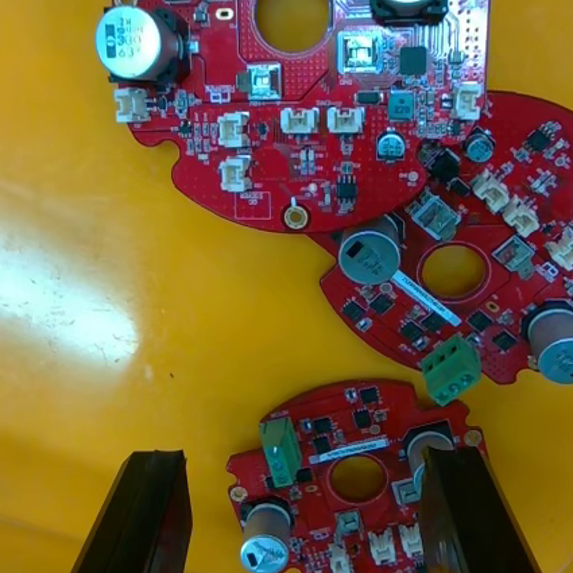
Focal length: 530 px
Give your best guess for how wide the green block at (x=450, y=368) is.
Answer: 1.9 cm
